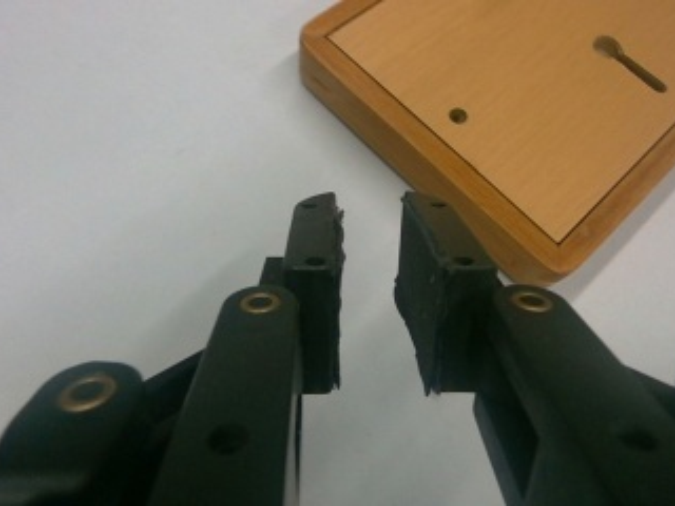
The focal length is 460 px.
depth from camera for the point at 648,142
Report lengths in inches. Its depth is about 6.4 inches.
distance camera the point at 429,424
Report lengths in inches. Around 5.4 inches.
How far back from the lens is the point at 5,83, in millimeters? Maybe 175 millimeters.
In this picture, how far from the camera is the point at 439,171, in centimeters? Depth: 15.3 centimeters.
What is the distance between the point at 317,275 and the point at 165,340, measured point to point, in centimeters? It's about 8.4 centimeters.
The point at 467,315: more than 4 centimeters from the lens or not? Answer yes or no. Yes.
